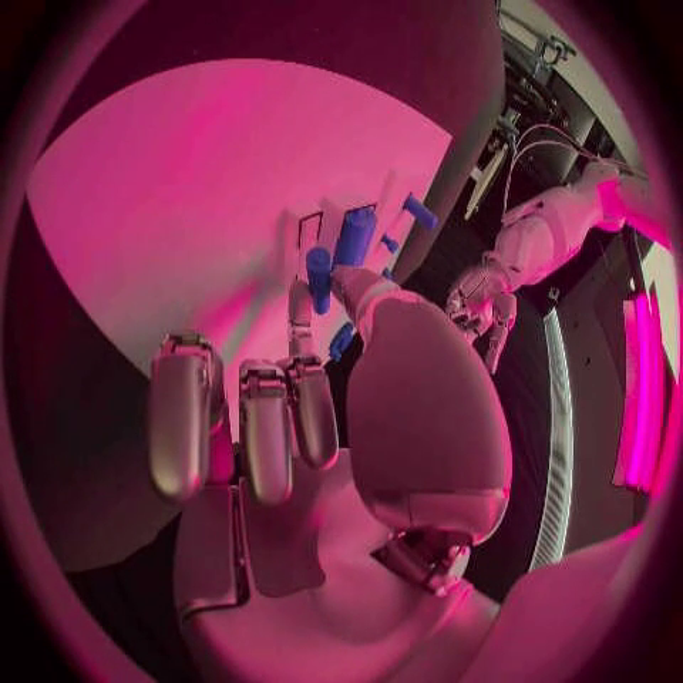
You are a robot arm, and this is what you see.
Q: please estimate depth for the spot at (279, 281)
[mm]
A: 144 millimetres.
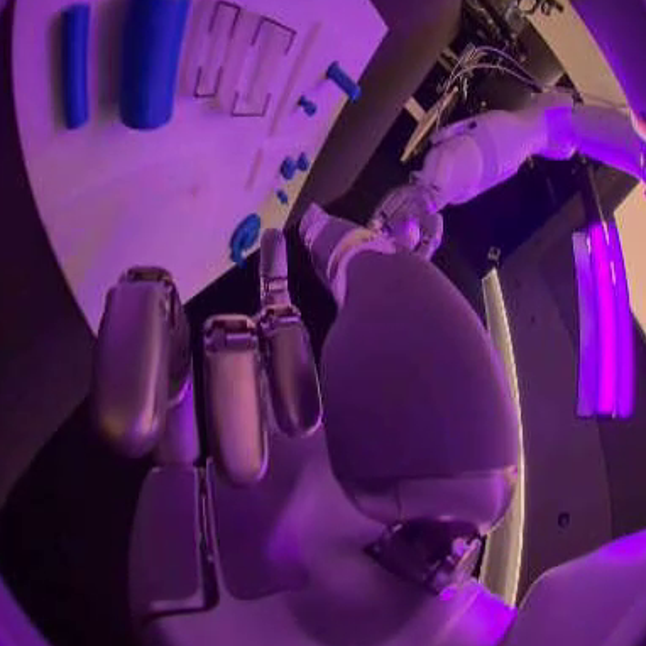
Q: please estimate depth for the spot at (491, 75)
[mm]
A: 720 millimetres.
